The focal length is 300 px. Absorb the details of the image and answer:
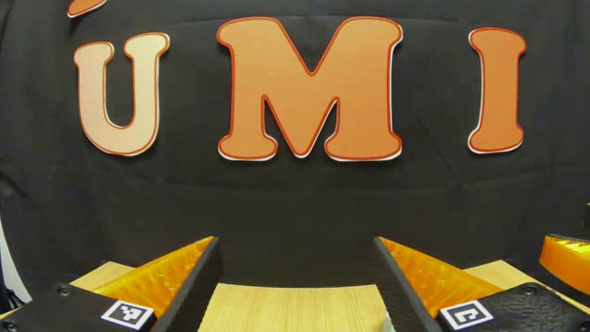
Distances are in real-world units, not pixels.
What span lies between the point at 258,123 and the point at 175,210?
1.060 ft

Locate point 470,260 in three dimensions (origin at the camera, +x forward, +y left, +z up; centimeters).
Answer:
(65.7, -45.9, -31.4)

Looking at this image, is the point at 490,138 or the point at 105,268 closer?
the point at 490,138

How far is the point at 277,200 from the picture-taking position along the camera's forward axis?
24.97 inches

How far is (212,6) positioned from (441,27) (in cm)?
52.0

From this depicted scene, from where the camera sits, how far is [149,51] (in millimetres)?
580

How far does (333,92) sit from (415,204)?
33.4cm

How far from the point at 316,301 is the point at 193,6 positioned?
2.796 feet

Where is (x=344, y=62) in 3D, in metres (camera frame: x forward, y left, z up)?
(0.546, -0.099, 0.230)

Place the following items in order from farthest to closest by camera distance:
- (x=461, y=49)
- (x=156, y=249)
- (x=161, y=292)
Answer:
(x=156, y=249), (x=461, y=49), (x=161, y=292)

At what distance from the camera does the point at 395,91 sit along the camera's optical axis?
21.94 inches

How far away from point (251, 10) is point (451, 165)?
1.922ft

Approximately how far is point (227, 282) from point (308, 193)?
0.37 metres

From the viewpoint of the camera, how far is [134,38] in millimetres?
576

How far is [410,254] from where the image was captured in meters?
0.13

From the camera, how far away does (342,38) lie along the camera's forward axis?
0.54 metres

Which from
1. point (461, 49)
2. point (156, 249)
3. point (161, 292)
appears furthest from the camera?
point (156, 249)

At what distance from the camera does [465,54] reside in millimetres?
525

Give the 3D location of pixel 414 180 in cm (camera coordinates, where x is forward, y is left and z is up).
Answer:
(60.0, -25.7, -4.4)

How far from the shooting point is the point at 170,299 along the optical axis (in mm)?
95

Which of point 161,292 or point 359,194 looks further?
point 359,194

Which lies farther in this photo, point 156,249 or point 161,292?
point 156,249

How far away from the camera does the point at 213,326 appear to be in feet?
1.82
